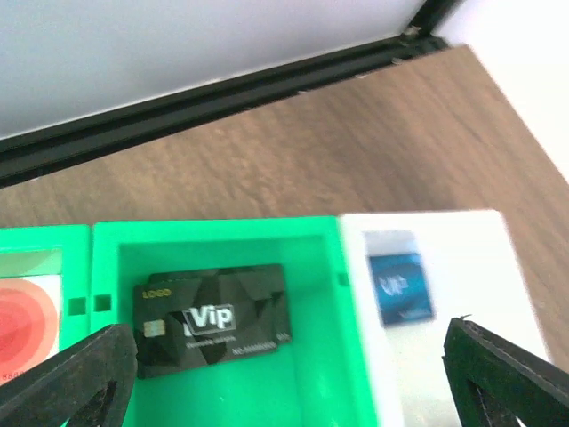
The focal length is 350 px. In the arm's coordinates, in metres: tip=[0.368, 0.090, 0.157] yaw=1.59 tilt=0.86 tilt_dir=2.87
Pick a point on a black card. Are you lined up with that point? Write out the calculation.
Black card: pixel (200, 318)
Going straight down, the gripper lands at: (219, 350)
Error right in the image ≈ -0.014 m
Error up in the image ≈ 0.018 m
Image right, in the arm's axes = (cos(yaw), sin(yaw)) = (cos(1.59), sin(1.59)) = (-0.019, 1.000)
Image up, in the arm's axes = (-sin(yaw), cos(yaw)) = (-1.000, -0.019)
Move = error right × image right + error up × image up = -0.014 × (-0.019, 1.000) + 0.018 × (-1.000, -0.019) = (-0.018, -0.014) m
Target = tip + move = (0.368, 0.090) + (-0.018, -0.014) = (0.350, 0.076) m
Length of the move = √((-0.018)² + (-0.014)²) = 0.023 m
Lined up (within 0.02 m)? 0.023 ≥ 0.02, so no
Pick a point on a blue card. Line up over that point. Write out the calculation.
Blue card: pixel (400, 284)
Going straight down, the gripper lands at: (219, 350)
Error right in the image ≈ 0.137 m
Error up in the image ≈ 0.048 m
Image right, in the arm's axes = (cos(yaw), sin(yaw)) = (cos(1.59), sin(1.59)) = (-0.019, 1.000)
Image up, in the arm's axes = (-sin(yaw), cos(yaw)) = (-1.000, -0.019)
Move = error right × image right + error up × image up = 0.137 × (-0.019, 1.000) + 0.048 × (-1.000, -0.019) = (-0.051, 0.136) m
Target = tip + move = (0.368, 0.090) + (-0.051, 0.136) = (0.317, 0.226) m
Length of the move = √((-0.051)² + 0.136²) = 0.145 m
Already lined up (within 0.02 m)? 0.145 ≥ 0.02, so no
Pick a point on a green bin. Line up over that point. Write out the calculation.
Green bin: pixel (311, 382)
Going straight down, the gripper lands at: (219, 350)
Error right in the image ≈ 0.057 m
Error up in the image ≈ -0.019 m
Image right, in the arm's axes = (cos(yaw), sin(yaw)) = (cos(1.59), sin(1.59)) = (-0.019, 1.000)
Image up, in the arm's axes = (-sin(yaw), cos(yaw)) = (-1.000, -0.019)
Move = error right × image right + error up × image up = 0.057 × (-0.019, 1.000) + (-0.019) × (-1.000, -0.019) = (0.018, 0.057) m
Target = tip + move = (0.368, 0.090) + (0.018, 0.057) = (0.386, 0.147) m
Length of the move = √(0.018² + 0.057²) = 0.060 m
Already lined up (within 0.02 m)? 0.060 ≥ 0.02, so no
